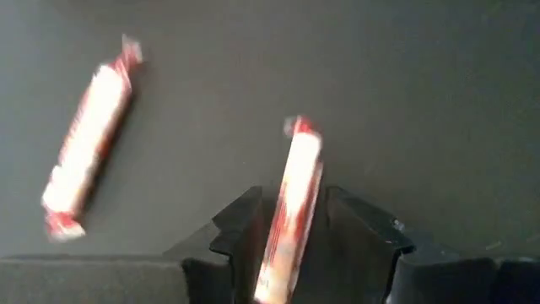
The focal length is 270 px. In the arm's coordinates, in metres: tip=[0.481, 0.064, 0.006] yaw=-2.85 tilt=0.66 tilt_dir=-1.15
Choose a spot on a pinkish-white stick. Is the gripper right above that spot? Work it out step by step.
Pinkish-white stick: at (288, 209)
Spot straight below the gripper: (297, 202)
Offset right in the picture ≈ -0.003 m
Offset up in the picture ≈ -0.004 m
Picture right, in the arm's axes = (cos(yaw), sin(yaw)) = (cos(-2.85), sin(-2.85)) = (-0.958, -0.287)
Picture up, in the arm's axes = (-sin(yaw), cos(yaw)) = (0.287, -0.958)
Move = offset right · picture right + offset up · picture up = -0.003 · (-0.958, -0.287) + (-0.004) · (0.287, -0.958) = (0.002, 0.005) m
Target = tip + move = (0.481, 0.064) + (0.002, 0.005) = (0.483, 0.069) m
Distance to move = √(0.002² + 0.005²) = 0.005 m
Lined up (within 0.02 m)? 0.005 < 0.02, so yes
